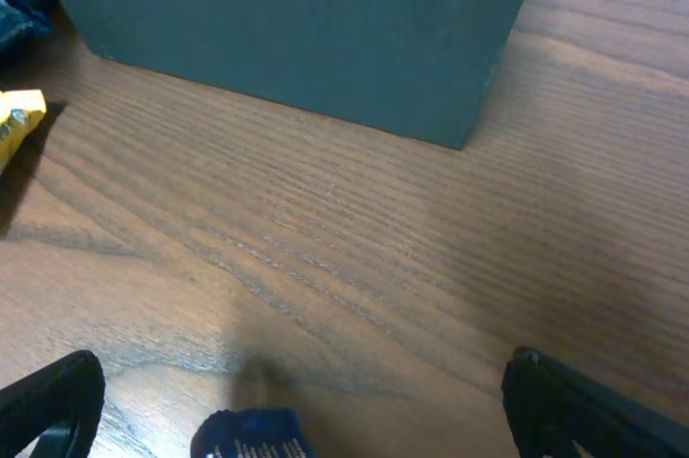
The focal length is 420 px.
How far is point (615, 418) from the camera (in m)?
0.064
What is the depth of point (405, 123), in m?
0.176
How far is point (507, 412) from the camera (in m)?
0.093
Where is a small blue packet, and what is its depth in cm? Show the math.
Pixel: (250, 434)
Edge pixels: (196, 434), (301, 434)
Apparent span = 301 − 196 = 105 px
Actual span ≈ 3.0 cm
Distance = focal length × actual span / apparent span = 420 × 3.0 / 105 = 12.0 cm
